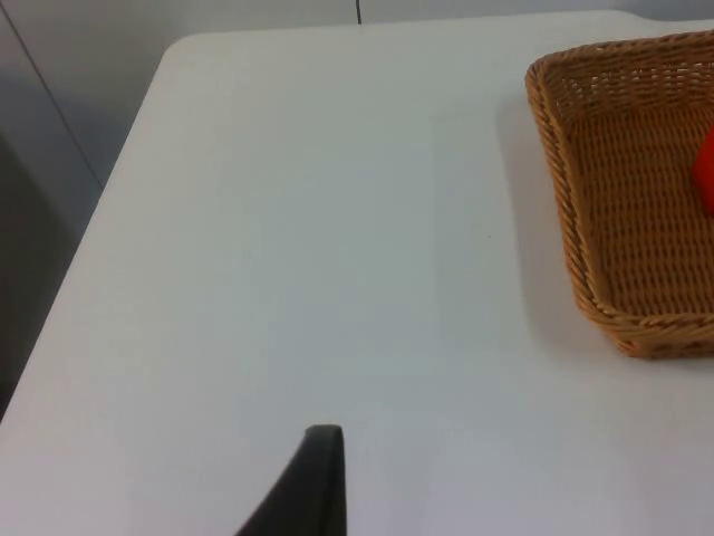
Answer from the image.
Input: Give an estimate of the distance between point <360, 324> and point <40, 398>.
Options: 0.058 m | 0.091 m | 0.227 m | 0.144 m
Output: 0.227 m
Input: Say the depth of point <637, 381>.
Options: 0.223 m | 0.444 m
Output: 0.444 m
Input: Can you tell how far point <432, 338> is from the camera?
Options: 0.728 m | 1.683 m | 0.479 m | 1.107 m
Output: 0.479 m
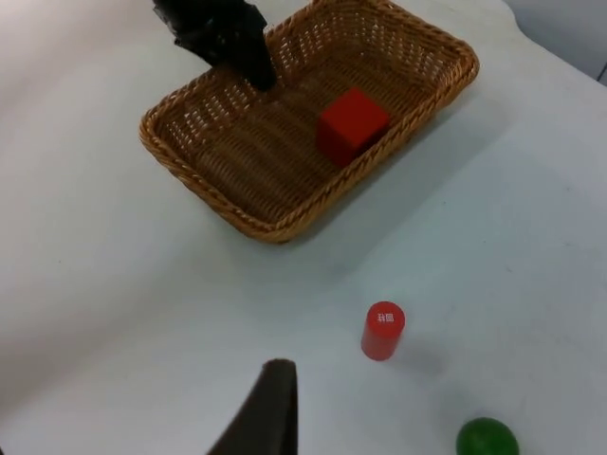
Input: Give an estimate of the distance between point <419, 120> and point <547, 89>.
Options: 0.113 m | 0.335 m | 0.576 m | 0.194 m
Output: 0.194 m
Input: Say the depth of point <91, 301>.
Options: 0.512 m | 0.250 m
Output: 0.512 m
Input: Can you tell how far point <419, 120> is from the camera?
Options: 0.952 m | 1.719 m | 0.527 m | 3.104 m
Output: 0.527 m
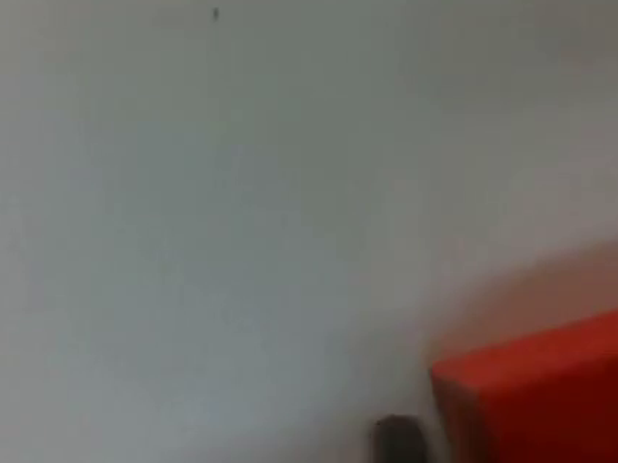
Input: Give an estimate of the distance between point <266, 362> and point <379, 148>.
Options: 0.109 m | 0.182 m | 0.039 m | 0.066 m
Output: 0.039 m
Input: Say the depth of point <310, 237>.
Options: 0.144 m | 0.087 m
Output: 0.144 m
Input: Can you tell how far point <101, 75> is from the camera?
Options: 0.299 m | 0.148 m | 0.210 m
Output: 0.148 m
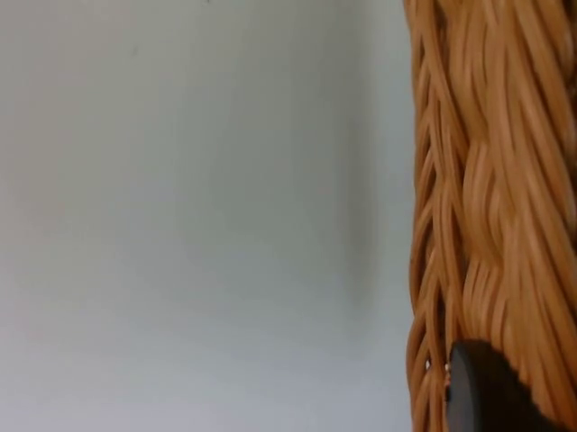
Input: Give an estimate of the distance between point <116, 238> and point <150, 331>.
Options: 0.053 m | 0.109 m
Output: 0.053 m
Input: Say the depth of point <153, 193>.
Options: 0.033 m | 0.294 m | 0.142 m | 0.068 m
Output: 0.294 m
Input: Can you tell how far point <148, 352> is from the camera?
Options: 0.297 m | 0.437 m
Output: 0.297 m
